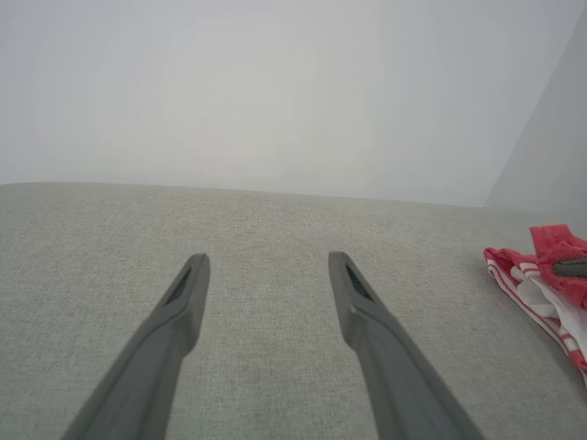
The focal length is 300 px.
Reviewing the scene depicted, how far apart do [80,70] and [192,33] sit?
0.197 metres

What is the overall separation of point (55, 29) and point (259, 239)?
0.474 metres

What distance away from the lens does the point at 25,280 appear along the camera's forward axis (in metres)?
0.231

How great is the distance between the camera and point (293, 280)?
0.878 feet

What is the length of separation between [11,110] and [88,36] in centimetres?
19.5

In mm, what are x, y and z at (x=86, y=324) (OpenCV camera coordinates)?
(-148, 75, 205)

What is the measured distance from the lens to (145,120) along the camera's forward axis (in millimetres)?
514

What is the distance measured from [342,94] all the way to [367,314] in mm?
550

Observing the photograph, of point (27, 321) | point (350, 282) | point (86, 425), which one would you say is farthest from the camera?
point (27, 321)

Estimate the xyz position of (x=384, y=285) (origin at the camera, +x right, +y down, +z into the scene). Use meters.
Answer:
(0.083, 0.059, 0.278)

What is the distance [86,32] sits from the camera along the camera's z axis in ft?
1.411

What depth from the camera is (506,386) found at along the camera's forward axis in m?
0.215

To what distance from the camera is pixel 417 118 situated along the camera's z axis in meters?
0.607

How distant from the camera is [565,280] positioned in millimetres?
240

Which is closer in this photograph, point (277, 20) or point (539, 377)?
point (539, 377)

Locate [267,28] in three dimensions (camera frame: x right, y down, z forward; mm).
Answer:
(-42, -316, 474)

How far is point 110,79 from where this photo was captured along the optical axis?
1.545 feet

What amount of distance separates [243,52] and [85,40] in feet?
0.827

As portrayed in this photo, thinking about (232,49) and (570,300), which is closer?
(570,300)

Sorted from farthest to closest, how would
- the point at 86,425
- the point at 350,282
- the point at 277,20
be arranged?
the point at 277,20 → the point at 350,282 → the point at 86,425

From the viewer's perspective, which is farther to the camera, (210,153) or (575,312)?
(210,153)

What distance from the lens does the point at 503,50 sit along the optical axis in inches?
22.22

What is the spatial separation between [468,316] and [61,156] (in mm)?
663
